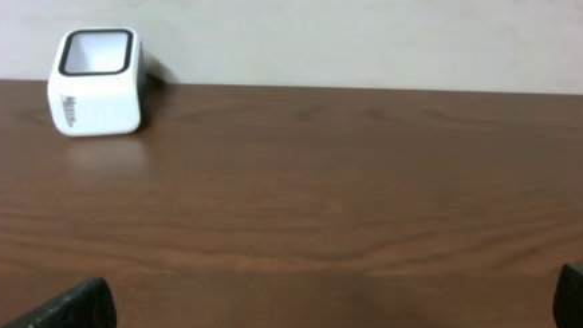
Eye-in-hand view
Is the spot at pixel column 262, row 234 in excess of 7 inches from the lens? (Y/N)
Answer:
Y.
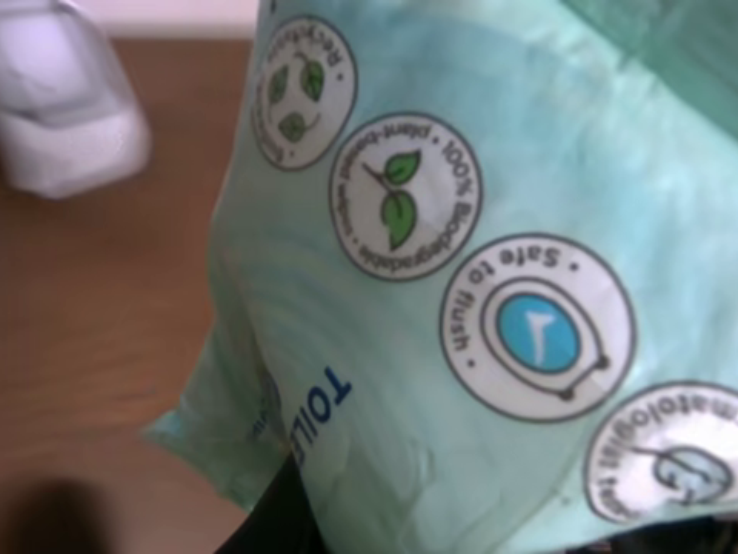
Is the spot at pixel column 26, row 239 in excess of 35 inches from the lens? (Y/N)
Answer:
N.
